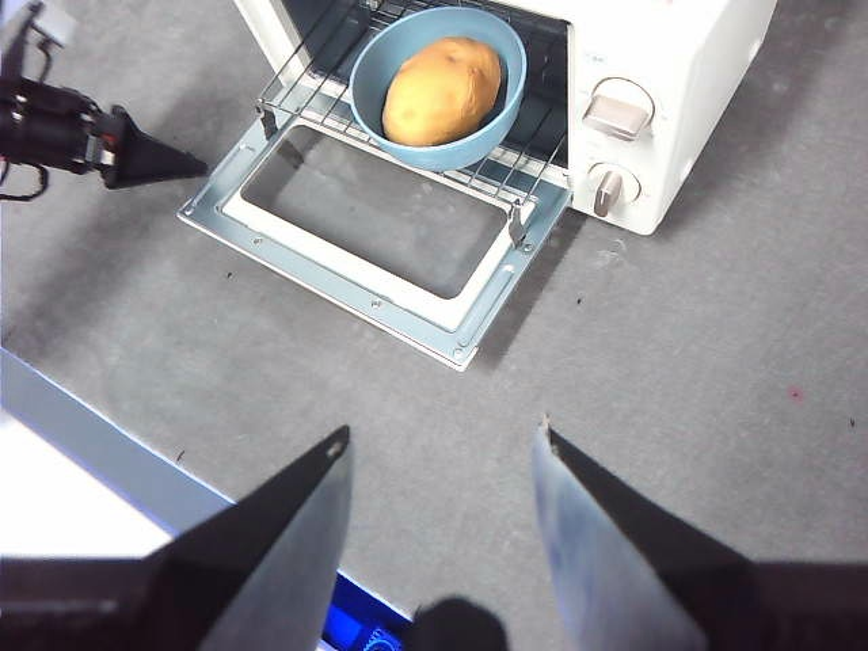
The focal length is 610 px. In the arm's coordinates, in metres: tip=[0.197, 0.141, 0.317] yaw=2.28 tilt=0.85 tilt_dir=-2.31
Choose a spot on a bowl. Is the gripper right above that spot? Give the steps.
Bowl: at (430, 158)
Where the gripper would land: (504, 574)
Error right in the image ≈ -0.035 m
Error up in the image ≈ 0.243 m
Image right, in the arm's axes = (cos(yaw), sin(yaw)) = (cos(2.28), sin(2.28)) = (-0.651, 0.759)
Image up, in the arm's axes = (-sin(yaw), cos(yaw)) = (-0.759, -0.651)
Move = error right * image right + error up * image up = -0.035 * (-0.651, 0.759) + 0.243 * (-0.759, -0.651) = (-0.162, -0.185) m
Target = tip + move = (0.197, 0.141) + (-0.162, -0.185) = (0.035, -0.044) m
Length of the move = sqrt((-0.162)^2 + (-0.185)^2) = 0.246 m
Lined up (within 0.02 m)? 0.246 >= 0.02, so no
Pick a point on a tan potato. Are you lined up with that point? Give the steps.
Tan potato: at (445, 91)
Where the gripper would land: (504, 574)
Error right in the image ≈ -0.023 m
Error up in the image ≈ 0.286 m
Image right, in the arm's axes = (cos(yaw), sin(yaw)) = (cos(2.28), sin(2.28)) = (-0.651, 0.759)
Image up, in the arm's axes = (-sin(yaw), cos(yaw)) = (-0.759, -0.651)
Move = error right * image right + error up * image up = -0.023 * (-0.651, 0.759) + 0.286 * (-0.759, -0.651) = (-0.202, -0.204) m
Target = tip + move = (0.197, 0.141) + (-0.202, -0.204) = (-0.005, -0.063) m
Length of the move = sqrt((-0.202)^2 + (-0.204)^2) = 0.287 m
Lined up (within 0.02 m)? 0.287 >= 0.02, so no
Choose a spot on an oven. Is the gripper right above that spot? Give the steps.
Oven: at (677, 94)
Where the gripper would land: (504, 574)
Error right in the image ≈ 0.107 m
Error up in the image ≈ 0.219 m
Image right, in the arm's axes = (cos(yaw), sin(yaw)) = (cos(2.28), sin(2.28)) = (-0.651, 0.759)
Image up, in the arm's axes = (-sin(yaw), cos(yaw)) = (-0.759, -0.651)
Move = error right * image right + error up * image up = 0.107 * (-0.651, 0.759) + 0.219 * (-0.759, -0.651) = (-0.236, -0.061) m
Target = tip + move = (0.197, 0.141) + (-0.236, -0.061) = (-0.039, 0.080) m
Length of the move = sqrt((-0.236)^2 + (-0.061)^2) = 0.244 m
Lined up (within 0.02 m)? 0.244 >= 0.02, so no
